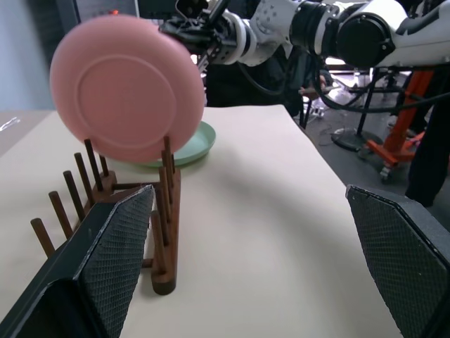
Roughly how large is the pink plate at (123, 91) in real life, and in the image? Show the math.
Actual size ≈ 16.0 cm
Endpoints: (90, 138), (165, 35)
Size in the image = √((165 - 90)² + (138 - 35)²) = 127 px
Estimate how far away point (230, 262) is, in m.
0.31
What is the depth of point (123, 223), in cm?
7.6
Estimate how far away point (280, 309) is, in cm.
26.2
